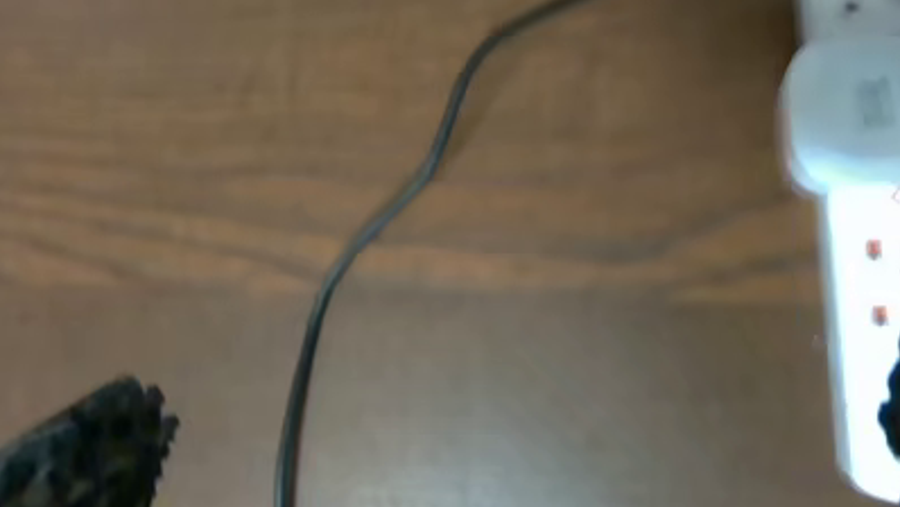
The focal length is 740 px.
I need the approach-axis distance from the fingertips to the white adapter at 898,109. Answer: 5.5 in
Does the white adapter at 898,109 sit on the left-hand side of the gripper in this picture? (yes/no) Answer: No
